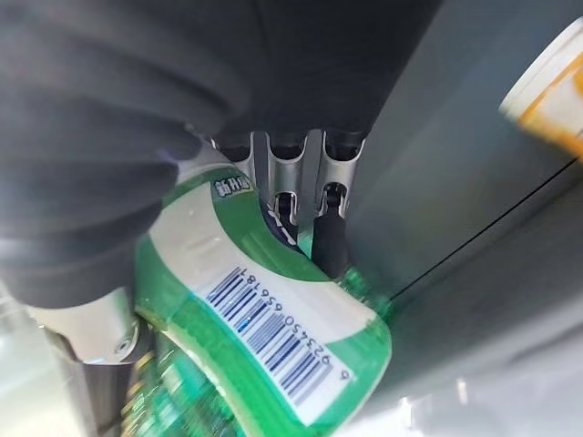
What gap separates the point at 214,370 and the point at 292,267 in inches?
1.29

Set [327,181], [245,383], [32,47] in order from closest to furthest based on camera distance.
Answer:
[32,47]
[245,383]
[327,181]

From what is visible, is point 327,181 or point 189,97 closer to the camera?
point 189,97

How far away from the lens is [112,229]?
6.2cm

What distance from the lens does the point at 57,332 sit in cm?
7.1

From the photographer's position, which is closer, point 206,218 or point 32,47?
point 32,47

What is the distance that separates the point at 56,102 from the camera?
51 mm

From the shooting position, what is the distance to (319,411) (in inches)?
2.60

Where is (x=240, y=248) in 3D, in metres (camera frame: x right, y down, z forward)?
(-0.010, 0.004, 0.077)

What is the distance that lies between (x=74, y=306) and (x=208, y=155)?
0.180 feet

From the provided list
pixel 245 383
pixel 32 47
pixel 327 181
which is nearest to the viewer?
pixel 32 47

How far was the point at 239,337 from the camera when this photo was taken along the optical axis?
0.069 metres

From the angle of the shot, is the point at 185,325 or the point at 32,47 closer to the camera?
the point at 32,47

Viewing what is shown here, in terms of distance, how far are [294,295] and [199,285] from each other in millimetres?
25

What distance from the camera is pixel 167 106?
0.189ft

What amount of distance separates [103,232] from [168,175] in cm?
1.9

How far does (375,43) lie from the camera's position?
0.203ft

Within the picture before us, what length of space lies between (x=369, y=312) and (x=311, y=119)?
0.062m

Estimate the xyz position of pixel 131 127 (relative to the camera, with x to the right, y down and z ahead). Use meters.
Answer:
(-0.028, -0.020, 0.055)

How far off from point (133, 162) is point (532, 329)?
0.637 ft

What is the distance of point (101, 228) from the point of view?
6.1 centimetres

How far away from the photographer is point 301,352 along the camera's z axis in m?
0.068

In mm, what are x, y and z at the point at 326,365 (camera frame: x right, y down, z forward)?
(12, 31, 68)
